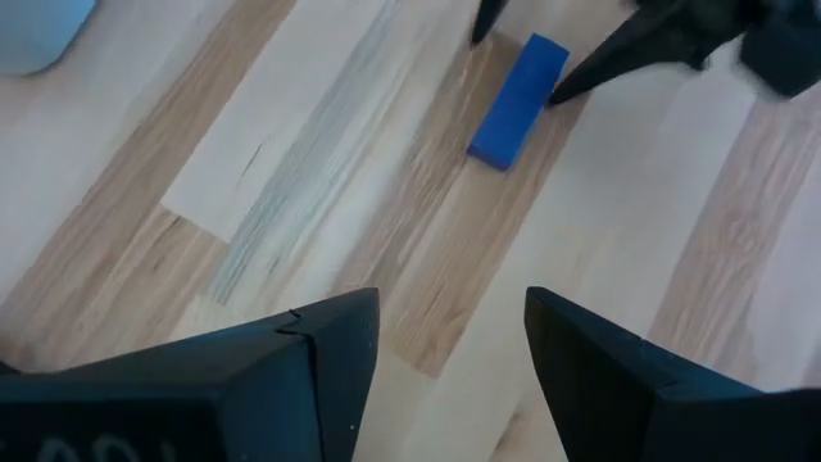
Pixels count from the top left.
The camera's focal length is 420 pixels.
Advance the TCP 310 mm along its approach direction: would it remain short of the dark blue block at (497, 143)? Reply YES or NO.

NO.

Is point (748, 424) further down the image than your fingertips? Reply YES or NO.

YES.

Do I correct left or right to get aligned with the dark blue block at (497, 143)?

Right.

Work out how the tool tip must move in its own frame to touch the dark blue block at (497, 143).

34 mm to the right, 25 mm up, 134 mm forward.

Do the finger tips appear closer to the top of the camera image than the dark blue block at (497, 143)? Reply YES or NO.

NO.

